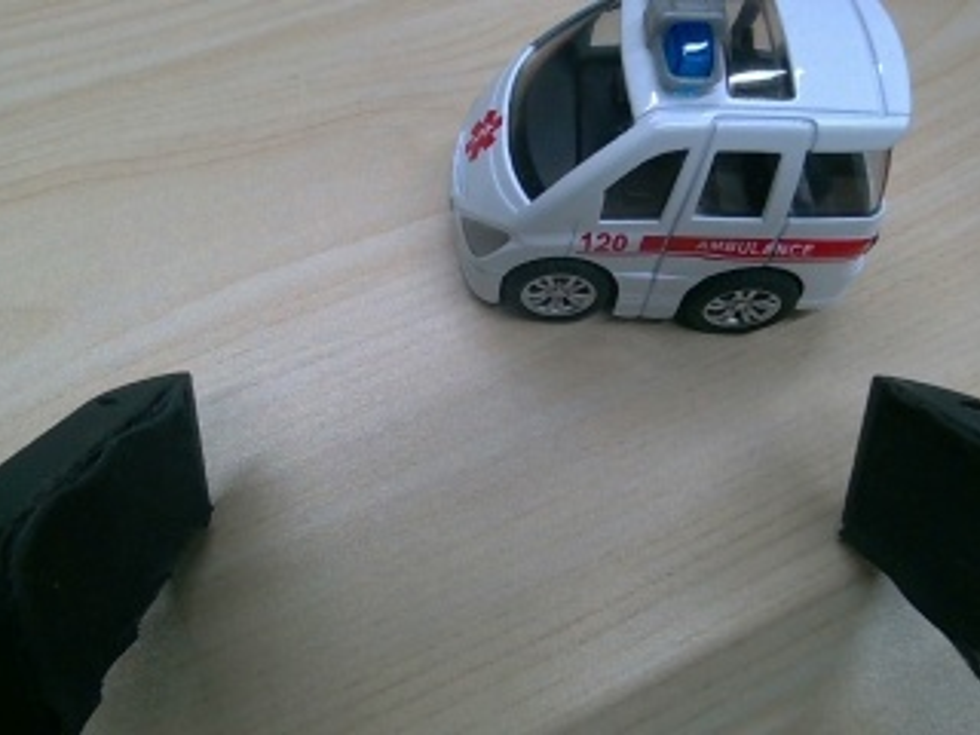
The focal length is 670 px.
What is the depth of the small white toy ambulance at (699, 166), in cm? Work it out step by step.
Actual span ≈ 5.9 cm
Opposite edges: (454, 166), (889, 166)
Span in the image = 889 - 454 = 435 px
Distance from the camera = focal length * actual span / span in the image = 670 * 5.9 / 435 = 9.1 cm
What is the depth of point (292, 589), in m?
0.093
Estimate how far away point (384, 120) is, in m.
0.131
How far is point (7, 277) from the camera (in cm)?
11.6
